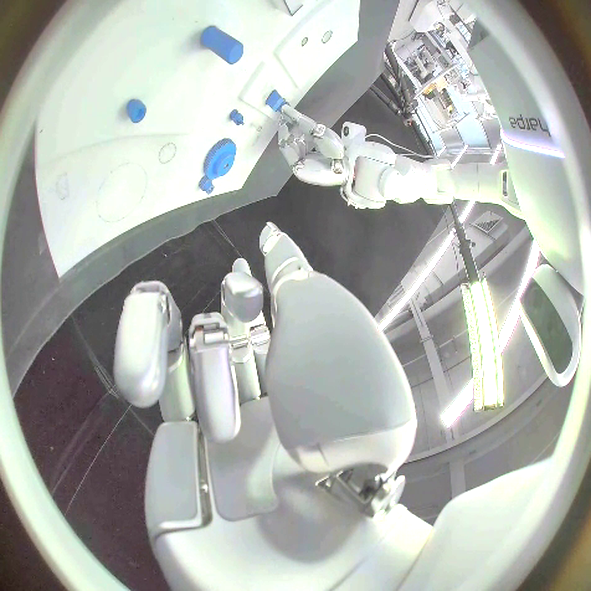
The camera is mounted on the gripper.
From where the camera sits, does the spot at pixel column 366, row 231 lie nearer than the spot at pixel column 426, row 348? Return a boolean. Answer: true
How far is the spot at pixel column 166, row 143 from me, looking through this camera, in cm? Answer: roughly 11.8 centimeters
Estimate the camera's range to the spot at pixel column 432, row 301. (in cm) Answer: roughly 257.3 centimeters
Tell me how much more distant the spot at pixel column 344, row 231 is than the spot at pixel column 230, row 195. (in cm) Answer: roughly 74.8 centimeters
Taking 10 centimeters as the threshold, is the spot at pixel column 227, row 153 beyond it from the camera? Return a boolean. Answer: true
